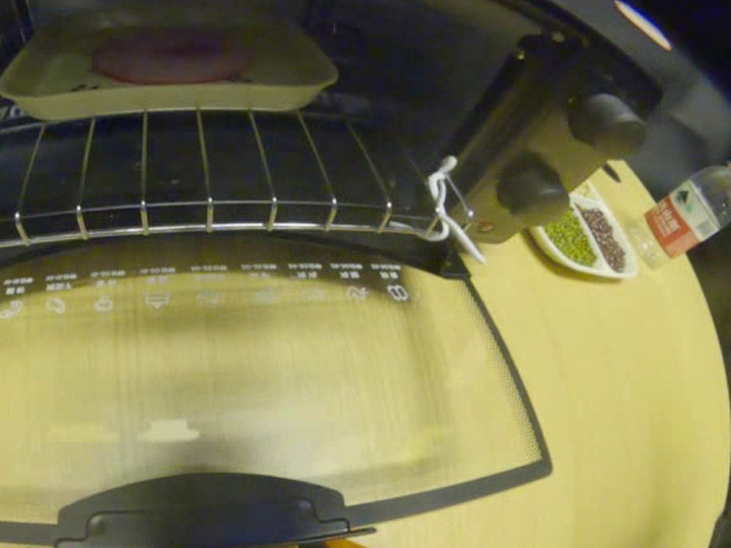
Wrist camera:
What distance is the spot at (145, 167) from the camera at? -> ~141 millimetres
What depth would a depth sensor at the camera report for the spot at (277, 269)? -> ~203 millimetres
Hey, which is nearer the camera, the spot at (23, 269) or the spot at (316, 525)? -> the spot at (316, 525)
